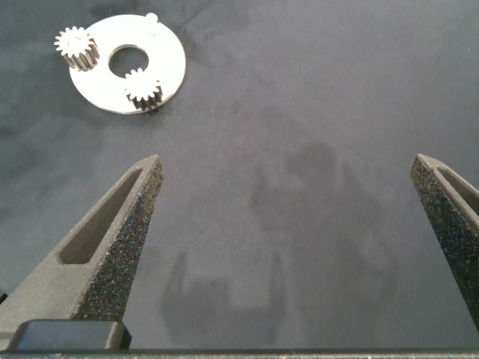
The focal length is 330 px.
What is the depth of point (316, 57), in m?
0.447
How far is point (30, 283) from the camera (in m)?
0.073
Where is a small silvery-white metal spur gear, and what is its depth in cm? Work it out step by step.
Pixel: (76, 44)
Opposite edges: (64, 59), (91, 38)
Span in pixels = √((91 − 64)² + (59 − 38)²) = 34 px
Actual span ≈ 4.0 cm
Depth = focal length × actual span ÷ span in pixels = 330 × 4.0 ÷ 34 = 38.8 cm
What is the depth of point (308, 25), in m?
0.460
